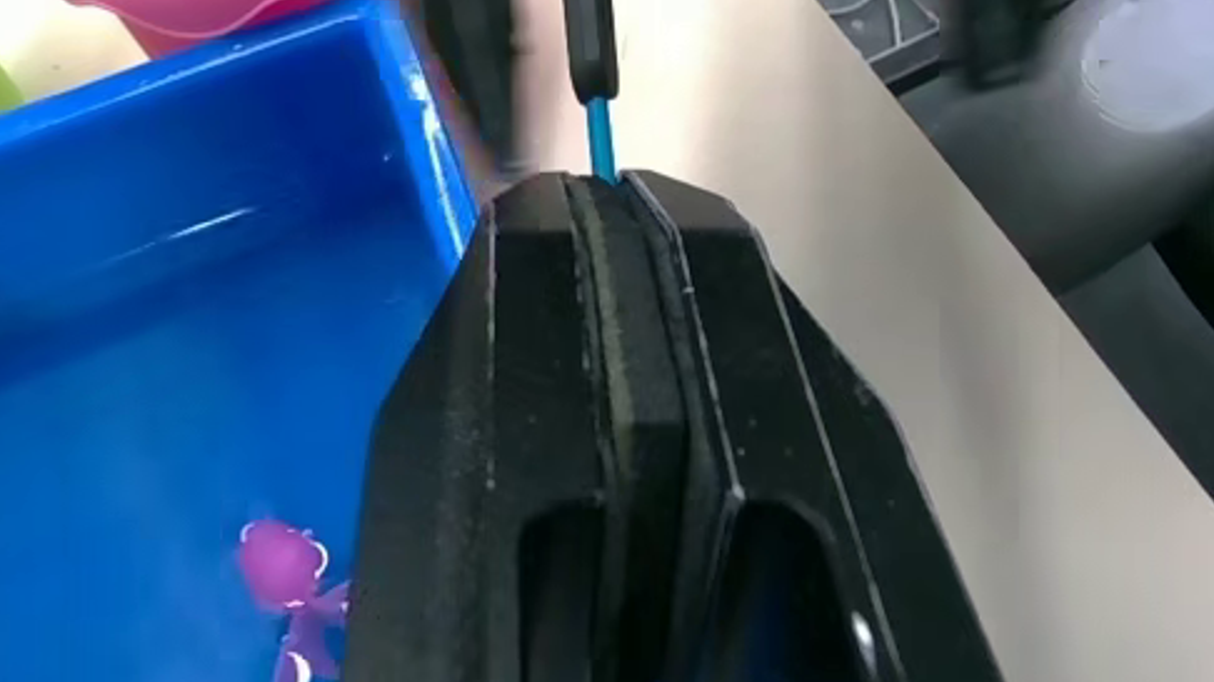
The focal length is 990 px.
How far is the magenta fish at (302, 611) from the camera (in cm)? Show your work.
True size ≈ 3.6 cm
Opposite edges: (280, 522), (319, 677)
Size in pixels = √((319 − 280)² + (677 − 522)²) = 160 px
Distance from the camera = focal length × true size / size in pixels = 990 × 3.6 / 160 = 22.3 cm
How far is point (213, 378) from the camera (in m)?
0.26
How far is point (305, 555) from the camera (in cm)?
22.4
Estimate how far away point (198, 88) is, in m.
0.23
